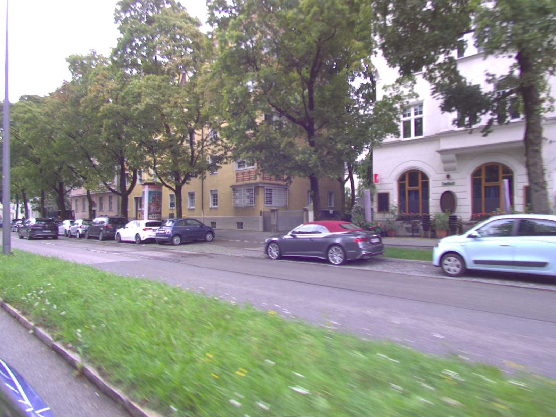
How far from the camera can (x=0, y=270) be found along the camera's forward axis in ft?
25.1

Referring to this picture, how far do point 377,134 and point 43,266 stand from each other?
36.2 ft

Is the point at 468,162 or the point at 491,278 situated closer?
the point at 491,278

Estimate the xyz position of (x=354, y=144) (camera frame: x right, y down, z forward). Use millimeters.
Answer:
(3039, -2447, 13584)

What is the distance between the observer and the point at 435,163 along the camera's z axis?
60.3ft

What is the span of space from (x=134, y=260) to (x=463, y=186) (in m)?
15.7

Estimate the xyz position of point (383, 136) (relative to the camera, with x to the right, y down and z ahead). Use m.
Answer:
(4.15, -2.73, 13.42)

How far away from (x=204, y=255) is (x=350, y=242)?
6.70 meters

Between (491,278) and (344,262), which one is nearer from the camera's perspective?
(491,278)

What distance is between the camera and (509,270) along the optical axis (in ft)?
25.8

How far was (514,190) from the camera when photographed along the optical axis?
16.0m

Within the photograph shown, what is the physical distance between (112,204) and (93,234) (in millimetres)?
23855

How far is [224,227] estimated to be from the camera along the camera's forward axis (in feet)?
101

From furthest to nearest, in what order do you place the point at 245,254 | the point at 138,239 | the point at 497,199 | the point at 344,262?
the point at 138,239 → the point at 497,199 → the point at 245,254 → the point at 344,262

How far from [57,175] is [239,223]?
68.7ft

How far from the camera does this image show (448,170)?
1784 cm

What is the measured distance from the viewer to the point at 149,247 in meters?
20.1

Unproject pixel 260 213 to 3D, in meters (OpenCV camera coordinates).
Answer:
(-1.40, 0.42, 27.95)

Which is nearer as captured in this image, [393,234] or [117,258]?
[117,258]

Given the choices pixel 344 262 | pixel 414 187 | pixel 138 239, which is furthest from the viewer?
pixel 138 239

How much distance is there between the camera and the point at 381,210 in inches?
806

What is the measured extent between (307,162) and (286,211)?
55.4 ft

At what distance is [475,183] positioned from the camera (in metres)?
17.6
